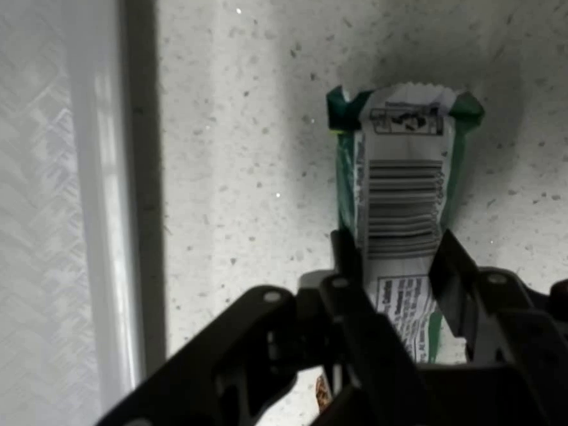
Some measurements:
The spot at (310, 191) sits 172 millimeters from the camera.
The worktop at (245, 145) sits 164 millimeters from the camera.
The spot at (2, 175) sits 161 millimeters from the camera.
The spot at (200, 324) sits 191 millimeters from the camera.
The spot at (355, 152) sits 140 millimeters from the camera.
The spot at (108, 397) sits 196 millimeters from the camera.
